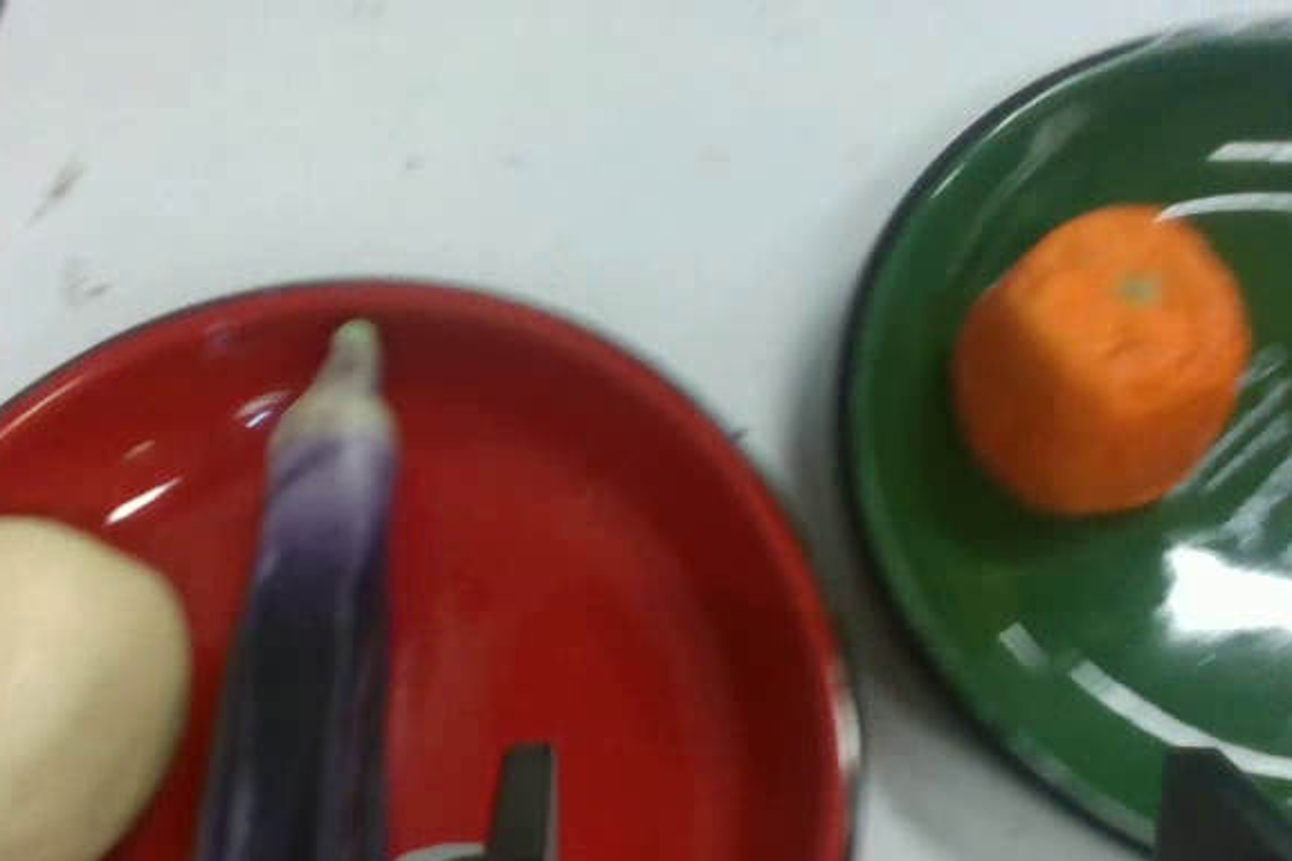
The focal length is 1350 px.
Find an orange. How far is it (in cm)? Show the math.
Pixel: (1104, 354)
Edge pixels: (1011, 266), (1197, 462)
Size in the image = √((1197 − 1011)² + (462 − 266)²) = 270 px
Actual size ≈ 6.1 cm
Distance from the camera = focal length × actual size / size in the image = 1350 × 6.1 / 270 = 30.5 cm
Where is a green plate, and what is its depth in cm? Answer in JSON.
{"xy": [960, 590], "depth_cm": 31.9}
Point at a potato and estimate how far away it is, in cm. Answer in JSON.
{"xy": [16, 720], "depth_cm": 27.3}
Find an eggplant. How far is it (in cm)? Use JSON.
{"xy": [322, 608], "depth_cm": 30.5}
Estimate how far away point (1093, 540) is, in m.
0.33
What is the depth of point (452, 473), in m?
0.34
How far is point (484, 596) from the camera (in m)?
0.33
